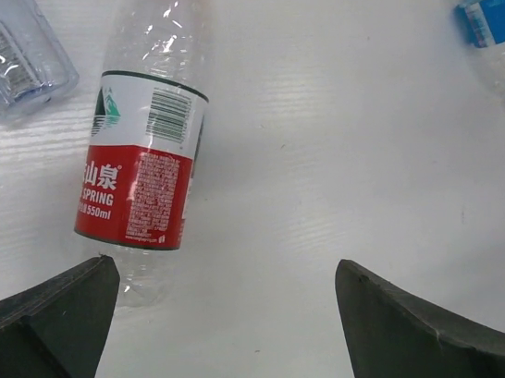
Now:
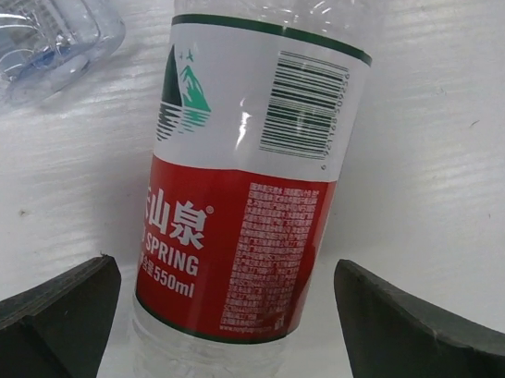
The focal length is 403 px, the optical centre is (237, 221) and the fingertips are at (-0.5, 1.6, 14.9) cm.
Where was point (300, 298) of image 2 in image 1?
[176, 226]
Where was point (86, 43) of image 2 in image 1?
[57, 85]
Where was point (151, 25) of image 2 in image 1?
[89, 80]
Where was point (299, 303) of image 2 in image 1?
[176, 230]
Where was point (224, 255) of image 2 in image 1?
[127, 192]
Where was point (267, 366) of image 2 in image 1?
[158, 267]
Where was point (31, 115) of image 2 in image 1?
[7, 130]
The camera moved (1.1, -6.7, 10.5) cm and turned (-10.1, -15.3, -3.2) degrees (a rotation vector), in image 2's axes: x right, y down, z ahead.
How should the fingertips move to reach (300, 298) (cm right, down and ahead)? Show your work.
In image 1: (176, 226)
Lens distortion: small
With the camera's turn undone = (176, 226) rotated by (10.1, 15.3, 3.2) degrees = (286, 154)
Parallax in y = 154 - 298 = -144 px
Pixels from centre = 154 - 221 = -67 px
Depth = (focal length × move down - pixels from centre × move ahead) / parallax = (403 × (-6.7) - (-67) × 10.5) / (-144) = (-2700.1 - (-703.5)) / (-144) = -1996.6 / (-144) = 13.9 cm
Right of the camera = (x - centre x) × depth / focal length = (300 - 237) × 13.9 / 403 = 2.2 cm
Down from the camera = (y - centre y) × depth / focal length = (298 - 221) × 13.9 / 403 = 2.7 cm
From the fingertips = (right, down, depth) - fingertips = (2.2, 2.7, 13.9) - (-0.5, 1.6, 14.9) = (2.7, 1.1, -1.0) cm
Is that point where the fingertips would close? maybe
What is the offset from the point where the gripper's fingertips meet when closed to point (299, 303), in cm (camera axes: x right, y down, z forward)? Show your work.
In image 1: (176, 230)
Lens distortion: small
With the camera's turn undone = (176, 230) rotated by (10.1, 15.3, 3.2) degrees = (286, 158)
Parallax in y = 158 - 303 = -145 px
Pixels from centre = 158 - 221 = -63 px
Depth = (focal length × move down - pixels from centre × move ahead) / parallax = (403 × (-6.7) - (-63) × 10.5) / (-145) = (-2700.1 - (-661.5)) / (-145) = -2038.6 / (-145) = 14.1 cm
Right of the camera = (x - centre x) × depth / focal length = (299 - 237) × 14.1 / 403 = 2.2 cm
Down from the camera = (y - centre y) × depth / focal length = (303 - 221) × 14.1 / 403 = 2.9 cm
From the fingertips = (right, down, depth) - fingertips = (2.2, 2.9, 14.1) - (-0.5, 1.6, 14.9) = (2.7, 1.3, -0.8) cm
Is that point where the fingertips would close? maybe
